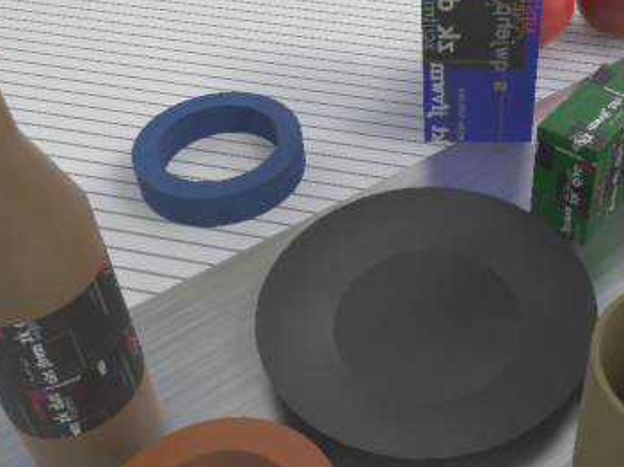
Comparing the bottle at column 15, row 253 with the box at column 592, row 151, the object at greater depth is the box.
In the real scene, pixel column 461, row 316 and pixel column 443, row 356 are separated by 2.7 cm, point to point.
The scene depth at pixel column 272, row 201 is 54.7 cm.
